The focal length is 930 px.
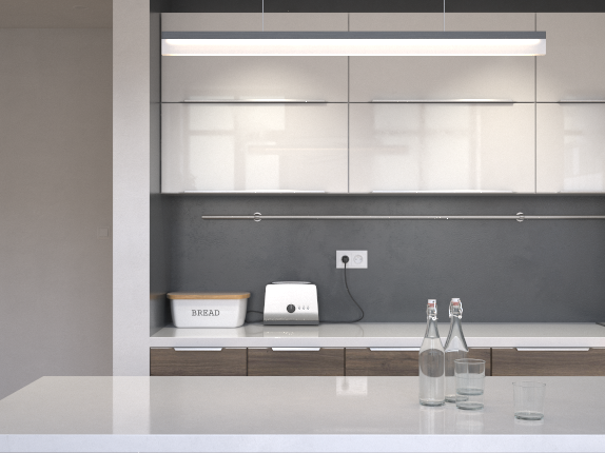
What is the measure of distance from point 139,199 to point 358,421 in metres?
1.94

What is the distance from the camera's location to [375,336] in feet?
12.6

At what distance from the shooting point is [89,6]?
509cm

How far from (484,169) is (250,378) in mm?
1777

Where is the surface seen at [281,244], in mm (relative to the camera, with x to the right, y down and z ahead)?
(-97, 88, 4432)

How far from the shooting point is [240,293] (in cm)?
427

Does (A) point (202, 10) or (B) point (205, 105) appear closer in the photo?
(B) point (205, 105)

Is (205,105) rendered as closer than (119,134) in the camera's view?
No

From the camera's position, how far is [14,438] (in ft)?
6.67

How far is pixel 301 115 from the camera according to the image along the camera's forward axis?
4112 mm

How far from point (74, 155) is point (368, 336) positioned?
8.48 ft

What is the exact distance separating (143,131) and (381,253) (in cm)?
129

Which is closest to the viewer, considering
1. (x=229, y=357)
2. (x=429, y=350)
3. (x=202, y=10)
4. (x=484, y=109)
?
(x=429, y=350)

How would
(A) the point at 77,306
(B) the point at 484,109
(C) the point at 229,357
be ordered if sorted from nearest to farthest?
(C) the point at 229,357 → (B) the point at 484,109 → (A) the point at 77,306

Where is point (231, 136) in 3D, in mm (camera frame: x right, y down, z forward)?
(-313, -396, 4114)

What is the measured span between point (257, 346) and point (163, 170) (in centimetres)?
90

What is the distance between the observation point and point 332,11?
4429 millimetres

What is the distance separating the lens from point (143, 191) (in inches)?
151

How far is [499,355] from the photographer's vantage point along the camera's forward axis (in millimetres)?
3821

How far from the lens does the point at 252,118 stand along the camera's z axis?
162 inches

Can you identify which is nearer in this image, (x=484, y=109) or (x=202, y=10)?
(x=484, y=109)

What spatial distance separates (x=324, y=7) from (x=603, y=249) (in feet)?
5.74

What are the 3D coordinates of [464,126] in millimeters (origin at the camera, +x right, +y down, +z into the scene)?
(711, -438, 4104)
